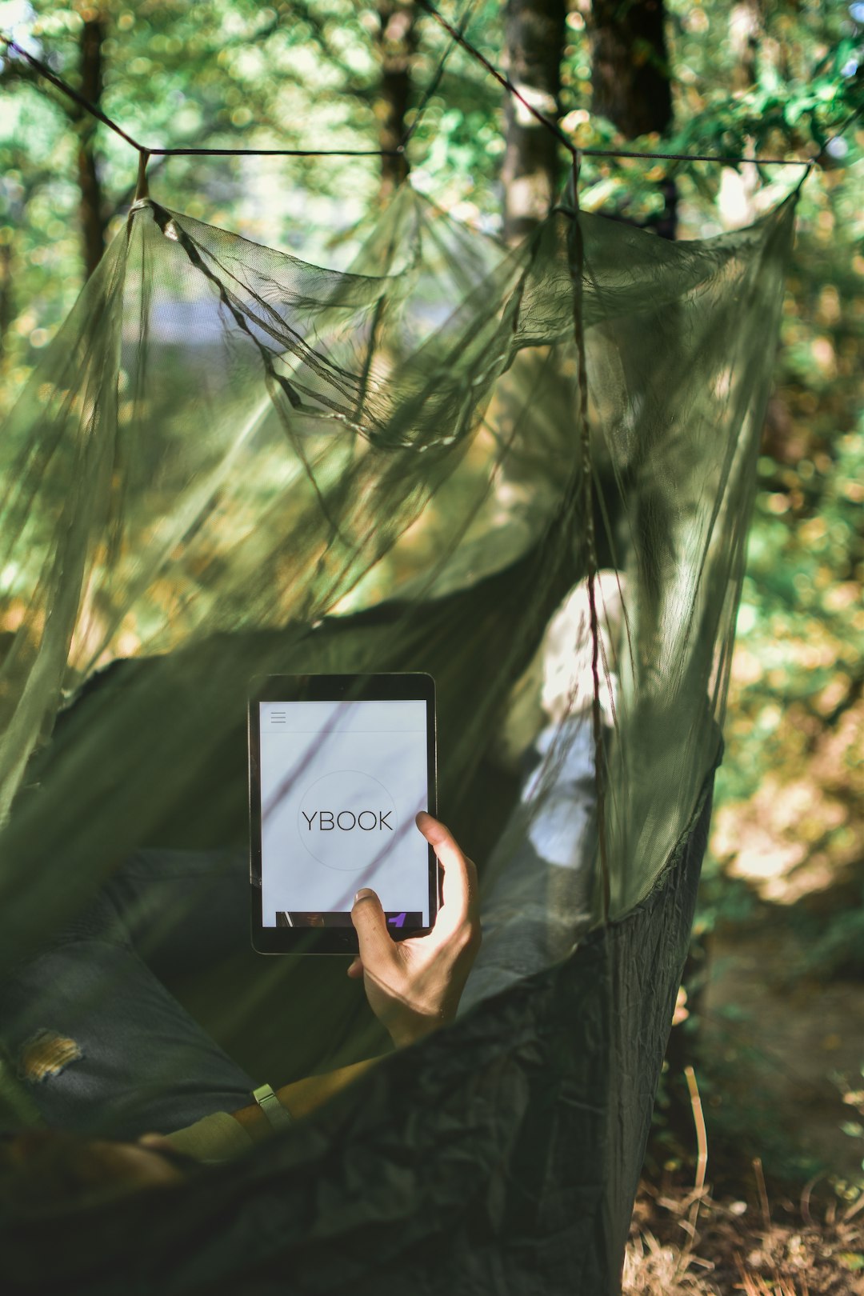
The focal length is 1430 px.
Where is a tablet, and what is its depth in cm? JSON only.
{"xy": [340, 806], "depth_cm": 102.2}
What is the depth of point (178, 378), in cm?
103.2
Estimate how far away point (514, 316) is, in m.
1.024
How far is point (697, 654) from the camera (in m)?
1.011
